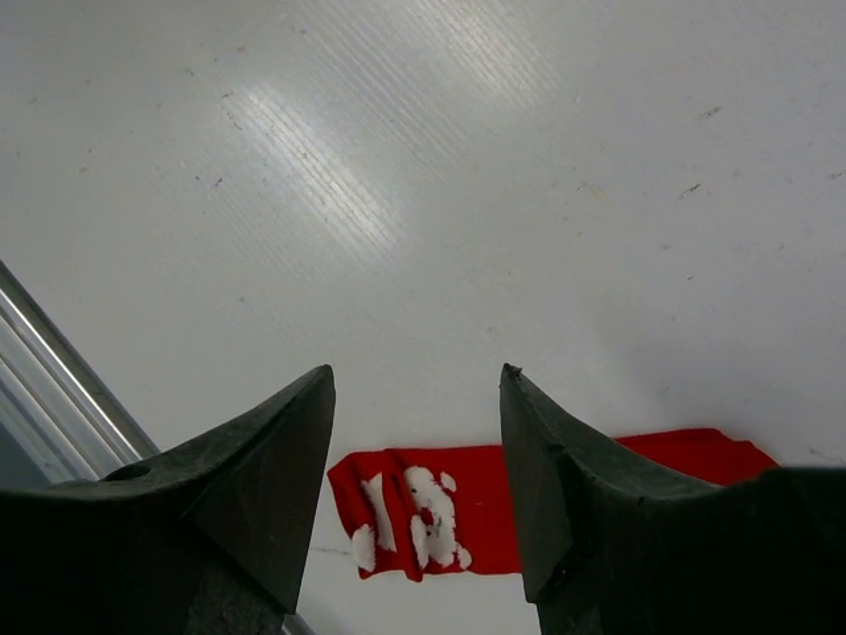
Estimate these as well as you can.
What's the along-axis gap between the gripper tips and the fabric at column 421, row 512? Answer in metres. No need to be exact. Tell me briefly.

0.03 m or so.

